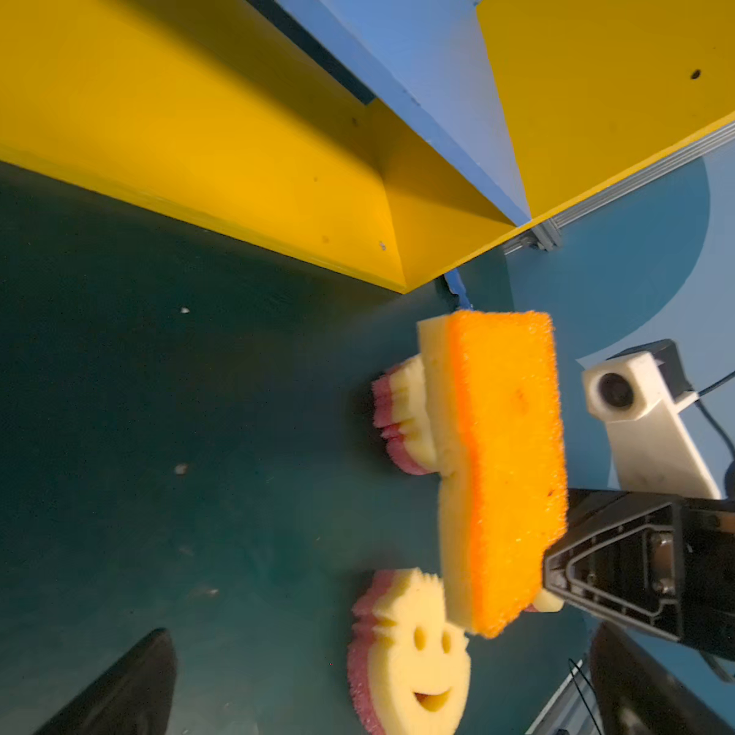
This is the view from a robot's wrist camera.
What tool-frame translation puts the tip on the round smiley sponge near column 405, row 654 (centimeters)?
Right: 1.8 centimetres, down: 16.0 centimetres, forward: 10.8 centimetres.

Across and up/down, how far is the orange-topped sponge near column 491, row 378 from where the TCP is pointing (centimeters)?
Right: 4.4 centimetres, up: 2.5 centimetres.

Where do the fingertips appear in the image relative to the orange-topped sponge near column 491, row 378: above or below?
Below.

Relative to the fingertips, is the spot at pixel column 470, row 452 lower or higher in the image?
Higher.

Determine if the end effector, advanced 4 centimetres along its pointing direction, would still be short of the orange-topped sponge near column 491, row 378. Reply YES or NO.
YES.

